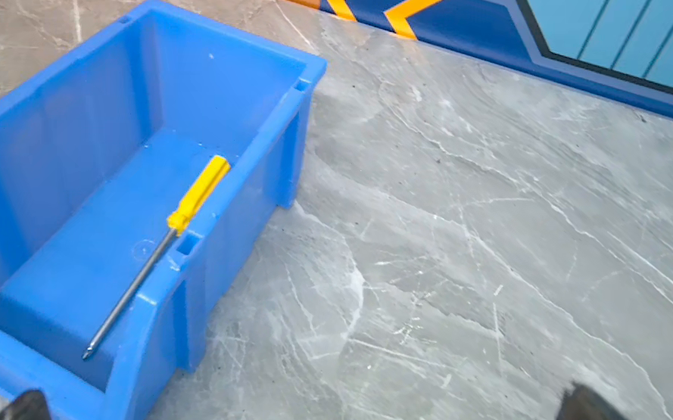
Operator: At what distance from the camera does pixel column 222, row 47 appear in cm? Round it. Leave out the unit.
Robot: 37
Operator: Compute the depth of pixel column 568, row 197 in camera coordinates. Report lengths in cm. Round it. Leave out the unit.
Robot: 47
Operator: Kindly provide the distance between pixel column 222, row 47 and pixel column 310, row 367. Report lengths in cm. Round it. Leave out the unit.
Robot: 22
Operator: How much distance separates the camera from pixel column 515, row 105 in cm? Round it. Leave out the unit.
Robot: 55
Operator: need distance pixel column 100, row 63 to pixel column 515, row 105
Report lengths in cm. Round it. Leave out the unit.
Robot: 41
